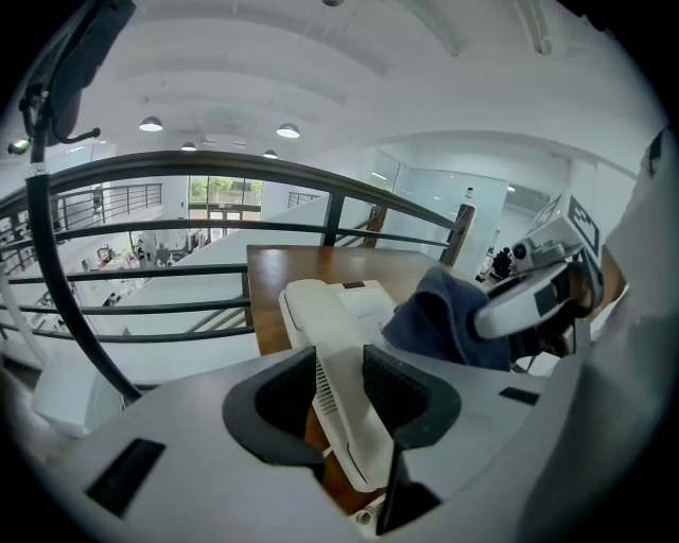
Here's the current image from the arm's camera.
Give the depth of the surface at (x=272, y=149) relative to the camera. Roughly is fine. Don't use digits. four hundred eighty-seven centimetres
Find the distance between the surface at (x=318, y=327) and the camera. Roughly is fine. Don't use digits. twelve centimetres
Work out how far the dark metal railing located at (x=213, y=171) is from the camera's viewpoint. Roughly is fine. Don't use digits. thirty-six centimetres
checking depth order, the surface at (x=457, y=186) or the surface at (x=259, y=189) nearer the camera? the surface at (x=457, y=186)
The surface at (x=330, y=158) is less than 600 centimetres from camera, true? yep
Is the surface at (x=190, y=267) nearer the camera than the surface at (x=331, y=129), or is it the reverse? the surface at (x=190, y=267)
